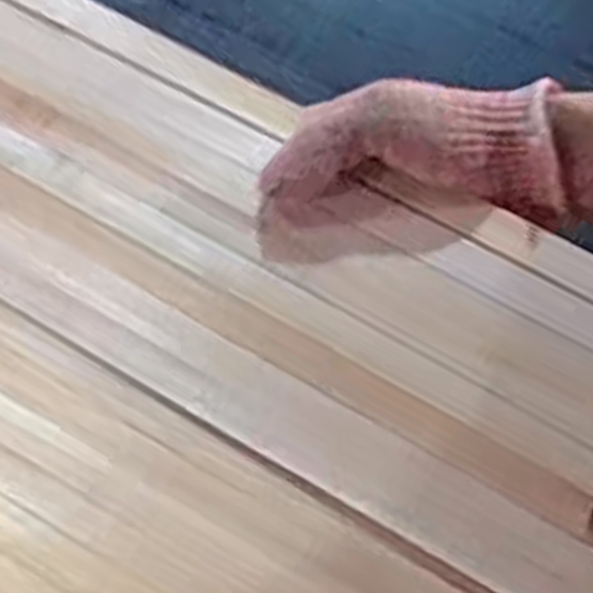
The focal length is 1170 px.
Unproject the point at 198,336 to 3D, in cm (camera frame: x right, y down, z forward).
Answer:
(-4.4, 1.8, 53.2)

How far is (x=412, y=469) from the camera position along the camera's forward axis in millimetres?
501

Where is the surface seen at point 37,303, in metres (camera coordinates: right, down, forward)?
(-0.118, 0.003, 0.548)

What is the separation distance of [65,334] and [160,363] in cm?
4.7

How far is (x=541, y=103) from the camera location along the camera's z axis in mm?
517

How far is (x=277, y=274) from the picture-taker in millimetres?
534

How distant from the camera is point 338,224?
535mm

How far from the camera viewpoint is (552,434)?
49.7cm

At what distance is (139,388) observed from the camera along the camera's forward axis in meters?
0.529

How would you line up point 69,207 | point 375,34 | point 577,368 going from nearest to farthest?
point 577,368 < point 69,207 < point 375,34

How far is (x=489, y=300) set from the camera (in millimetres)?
516

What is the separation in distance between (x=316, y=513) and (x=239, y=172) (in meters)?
0.162

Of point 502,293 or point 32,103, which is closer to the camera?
point 502,293

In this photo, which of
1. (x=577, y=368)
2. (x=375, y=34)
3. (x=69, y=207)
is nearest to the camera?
(x=577, y=368)

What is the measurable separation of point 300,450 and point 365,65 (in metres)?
0.265

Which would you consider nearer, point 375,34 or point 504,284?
point 504,284

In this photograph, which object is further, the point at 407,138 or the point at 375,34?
the point at 375,34

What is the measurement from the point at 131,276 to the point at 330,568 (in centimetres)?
16.1

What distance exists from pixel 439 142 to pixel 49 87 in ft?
0.636

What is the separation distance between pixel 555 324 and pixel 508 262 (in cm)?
3.5

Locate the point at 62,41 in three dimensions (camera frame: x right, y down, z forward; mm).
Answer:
(-114, -124, 583)

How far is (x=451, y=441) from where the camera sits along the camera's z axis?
0.502 metres

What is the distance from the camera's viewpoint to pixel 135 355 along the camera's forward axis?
0.534 m
